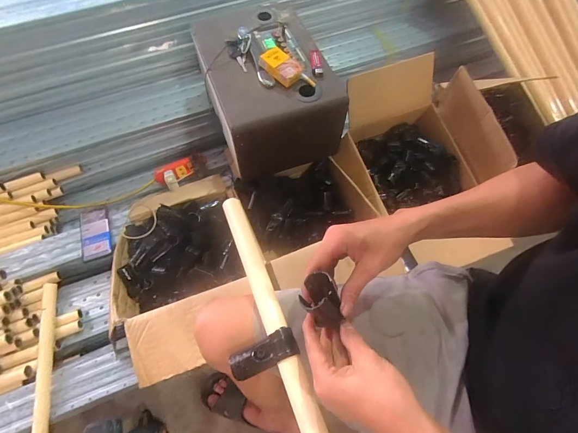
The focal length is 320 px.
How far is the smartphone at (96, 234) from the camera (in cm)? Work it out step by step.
Edge pixels: (92, 209), (97, 258)
Real size across the view ~ 13.2 cm
Size in the image = sqrt((97 - 92)**2 + (258 - 209)**2) = 49 px
Distance from the camera = focal length * real size / size in the image = 320 * 13.2 / 49 = 86.2 cm
